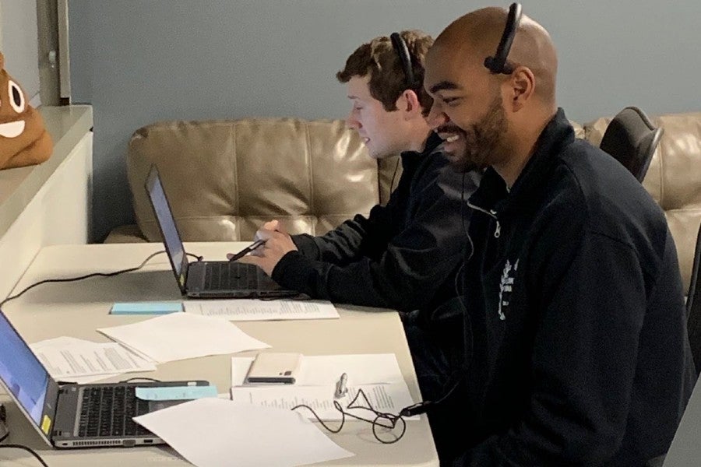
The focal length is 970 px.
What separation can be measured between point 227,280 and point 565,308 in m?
0.95

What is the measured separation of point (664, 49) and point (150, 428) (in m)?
2.60

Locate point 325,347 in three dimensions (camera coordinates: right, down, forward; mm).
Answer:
(-46, 208, 1771)

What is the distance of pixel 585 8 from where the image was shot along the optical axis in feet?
11.0

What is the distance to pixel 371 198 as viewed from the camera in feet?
10.5

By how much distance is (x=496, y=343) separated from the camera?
157cm

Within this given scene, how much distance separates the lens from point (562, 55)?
3377mm

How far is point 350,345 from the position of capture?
1.79 metres

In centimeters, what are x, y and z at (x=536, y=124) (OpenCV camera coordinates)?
(29, -17, 154)

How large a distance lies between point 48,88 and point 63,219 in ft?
2.10

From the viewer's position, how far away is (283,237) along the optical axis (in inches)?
85.7

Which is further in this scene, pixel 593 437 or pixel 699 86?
pixel 699 86

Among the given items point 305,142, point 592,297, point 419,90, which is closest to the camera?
point 592,297

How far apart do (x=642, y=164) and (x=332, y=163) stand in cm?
144

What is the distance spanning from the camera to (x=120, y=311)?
76.5 inches

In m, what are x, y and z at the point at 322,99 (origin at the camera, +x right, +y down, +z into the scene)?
(-0.10, -0.46, 3.36)

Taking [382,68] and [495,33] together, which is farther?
[382,68]

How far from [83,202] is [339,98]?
36.7 inches

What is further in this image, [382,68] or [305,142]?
[305,142]

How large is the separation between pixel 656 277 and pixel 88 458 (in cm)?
85

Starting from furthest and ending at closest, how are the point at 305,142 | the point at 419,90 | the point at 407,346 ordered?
the point at 305,142 → the point at 419,90 → the point at 407,346

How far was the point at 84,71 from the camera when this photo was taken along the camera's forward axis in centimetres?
327

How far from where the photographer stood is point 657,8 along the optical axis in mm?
3373
